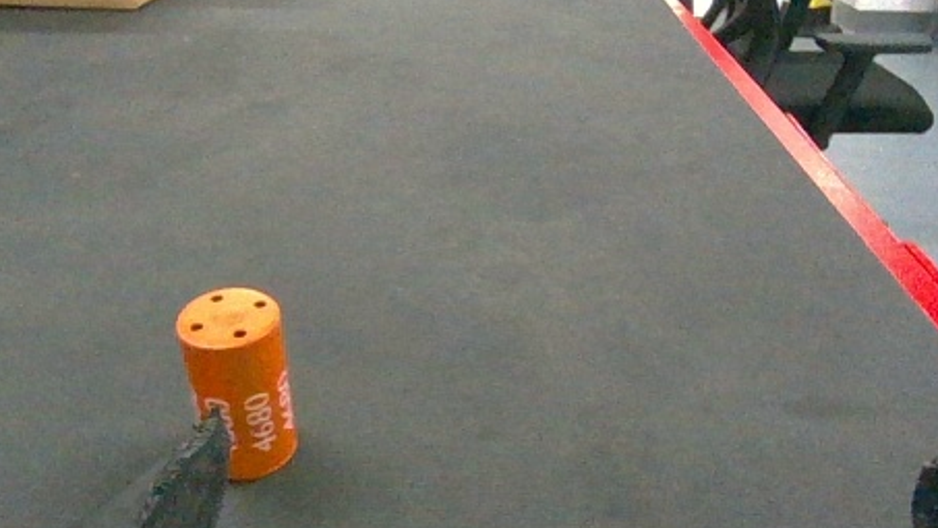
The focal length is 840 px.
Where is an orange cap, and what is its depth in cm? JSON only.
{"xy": [230, 328], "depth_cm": 35.6}
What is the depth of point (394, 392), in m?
0.44
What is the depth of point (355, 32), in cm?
106.5
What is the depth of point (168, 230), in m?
0.60
